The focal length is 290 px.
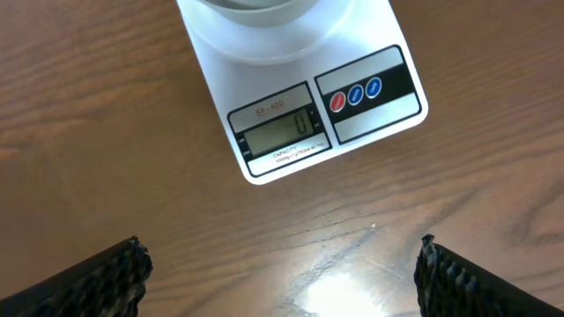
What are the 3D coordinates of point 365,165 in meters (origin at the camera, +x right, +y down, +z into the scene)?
(0.066, 0.005, 0.233)

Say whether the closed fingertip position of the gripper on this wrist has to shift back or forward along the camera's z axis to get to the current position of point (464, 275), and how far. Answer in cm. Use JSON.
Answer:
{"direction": "back", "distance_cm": 2.0}

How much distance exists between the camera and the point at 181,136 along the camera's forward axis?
0.25m

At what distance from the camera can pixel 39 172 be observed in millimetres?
264

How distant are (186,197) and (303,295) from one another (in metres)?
0.13

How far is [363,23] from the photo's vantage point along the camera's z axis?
0.699 ft

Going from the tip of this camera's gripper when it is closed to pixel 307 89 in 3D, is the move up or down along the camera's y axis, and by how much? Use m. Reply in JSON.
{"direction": "up", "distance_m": 0.087}

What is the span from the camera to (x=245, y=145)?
225 millimetres

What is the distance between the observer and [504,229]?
221mm

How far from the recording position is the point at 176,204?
0.818 feet

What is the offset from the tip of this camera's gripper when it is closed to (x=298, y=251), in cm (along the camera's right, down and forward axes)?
(1.3, 4.3, 14.2)

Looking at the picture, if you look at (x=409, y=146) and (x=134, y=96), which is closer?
(x=409, y=146)

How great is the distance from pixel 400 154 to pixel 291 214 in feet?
0.33

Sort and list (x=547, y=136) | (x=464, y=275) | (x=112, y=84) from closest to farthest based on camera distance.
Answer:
(x=464, y=275) < (x=547, y=136) < (x=112, y=84)

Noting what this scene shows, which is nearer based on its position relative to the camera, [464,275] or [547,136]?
[464,275]

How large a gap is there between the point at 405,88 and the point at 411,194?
8.3cm

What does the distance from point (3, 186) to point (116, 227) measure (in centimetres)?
12.1

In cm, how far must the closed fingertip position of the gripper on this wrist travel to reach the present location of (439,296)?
4.9

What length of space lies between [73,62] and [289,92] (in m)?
0.21

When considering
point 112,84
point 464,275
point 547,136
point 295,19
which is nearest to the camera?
point 464,275

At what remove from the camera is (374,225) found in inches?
9.11

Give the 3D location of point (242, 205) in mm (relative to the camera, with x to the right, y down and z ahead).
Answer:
(-35, 40, 243)

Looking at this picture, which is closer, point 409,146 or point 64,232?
point 409,146

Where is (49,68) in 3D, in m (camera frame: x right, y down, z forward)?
(-0.219, -0.085, 0.265)

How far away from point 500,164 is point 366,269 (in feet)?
0.44

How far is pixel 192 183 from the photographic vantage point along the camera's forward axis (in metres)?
0.25

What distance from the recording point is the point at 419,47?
23.0 centimetres
